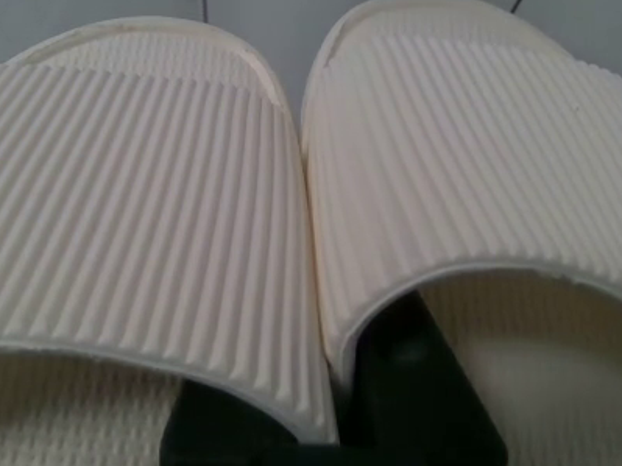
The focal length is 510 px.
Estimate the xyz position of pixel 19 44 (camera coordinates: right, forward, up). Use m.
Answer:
(-0.532, 0.870, 0.345)

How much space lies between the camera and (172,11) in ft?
3.02

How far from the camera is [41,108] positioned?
0.358ft

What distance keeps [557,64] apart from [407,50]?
0.126 feet

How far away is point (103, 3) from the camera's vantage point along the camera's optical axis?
2.998ft

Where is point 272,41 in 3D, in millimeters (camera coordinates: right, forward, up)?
(-34, 428, 164)

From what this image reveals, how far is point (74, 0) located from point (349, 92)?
999 millimetres

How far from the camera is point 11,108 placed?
108 millimetres

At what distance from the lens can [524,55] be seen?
0.457ft

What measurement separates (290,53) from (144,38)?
28.0 centimetres

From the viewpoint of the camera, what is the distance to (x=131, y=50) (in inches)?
6.08

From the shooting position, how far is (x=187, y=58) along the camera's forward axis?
15.5 centimetres

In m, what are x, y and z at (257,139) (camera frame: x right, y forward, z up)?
(-0.013, 0.117, 0.022)

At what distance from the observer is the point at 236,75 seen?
152mm

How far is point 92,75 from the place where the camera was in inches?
4.86
